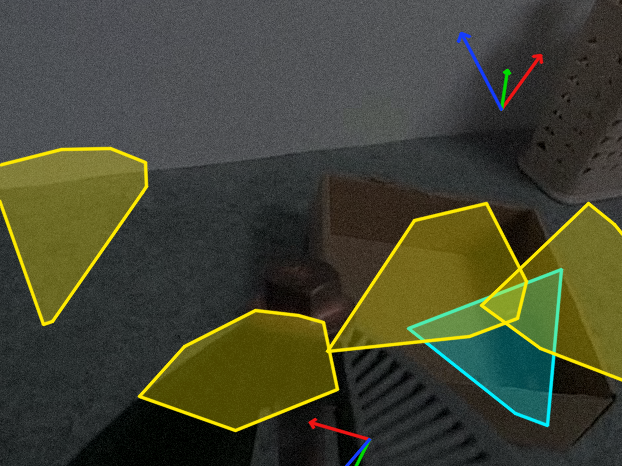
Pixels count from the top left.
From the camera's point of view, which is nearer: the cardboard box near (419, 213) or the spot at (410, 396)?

the spot at (410, 396)

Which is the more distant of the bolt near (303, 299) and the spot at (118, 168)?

The spot at (118, 168) is deeper.

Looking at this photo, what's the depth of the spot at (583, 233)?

48.9 cm, roughly.

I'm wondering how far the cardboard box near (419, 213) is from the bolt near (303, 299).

It comes to 31.1 cm.

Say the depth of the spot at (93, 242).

The camera is 37.5 cm from the spot at (93, 242).

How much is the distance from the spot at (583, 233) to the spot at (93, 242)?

The distance is about 37.8 cm.

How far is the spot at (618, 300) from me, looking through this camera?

Looks like 43.1 cm.

